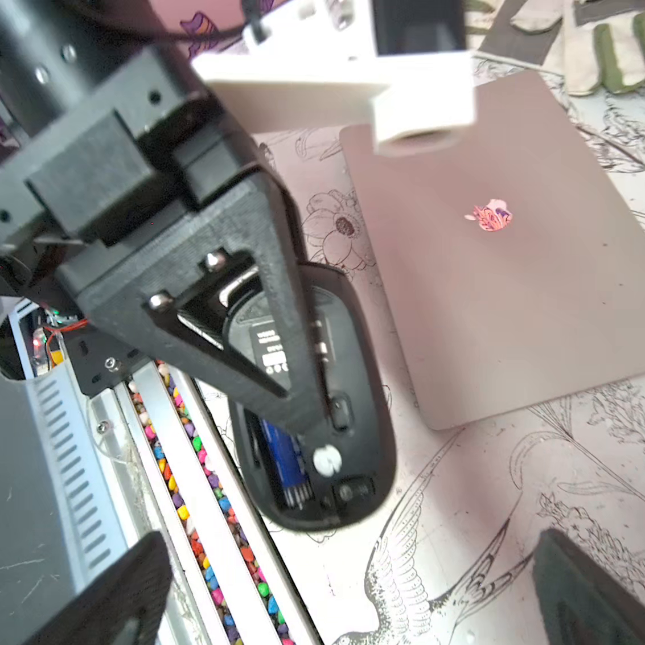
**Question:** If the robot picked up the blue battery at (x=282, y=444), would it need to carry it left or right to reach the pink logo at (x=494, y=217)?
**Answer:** right

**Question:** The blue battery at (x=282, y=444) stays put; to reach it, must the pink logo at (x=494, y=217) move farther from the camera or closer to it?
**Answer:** closer

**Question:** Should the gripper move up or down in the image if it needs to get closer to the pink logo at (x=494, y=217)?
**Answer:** up

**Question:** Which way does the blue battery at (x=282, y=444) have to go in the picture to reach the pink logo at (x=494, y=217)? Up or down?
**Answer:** up

